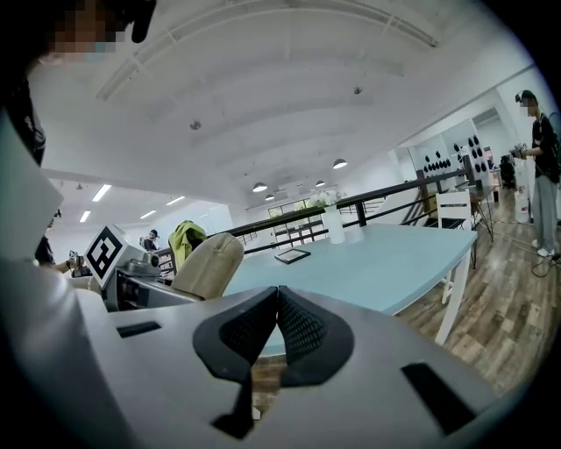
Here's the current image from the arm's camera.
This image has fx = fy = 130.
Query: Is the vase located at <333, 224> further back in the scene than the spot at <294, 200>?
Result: No.
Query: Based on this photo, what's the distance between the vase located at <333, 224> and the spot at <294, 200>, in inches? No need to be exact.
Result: Best guess: 248 inches.
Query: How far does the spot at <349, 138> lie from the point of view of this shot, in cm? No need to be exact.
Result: 410 centimetres or so.
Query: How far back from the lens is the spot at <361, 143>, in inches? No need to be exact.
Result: Estimated at 153 inches.
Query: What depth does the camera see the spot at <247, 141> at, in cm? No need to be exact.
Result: Approximately 355 centimetres.
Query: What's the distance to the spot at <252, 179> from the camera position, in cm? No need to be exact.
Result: I'd say 546 centimetres.
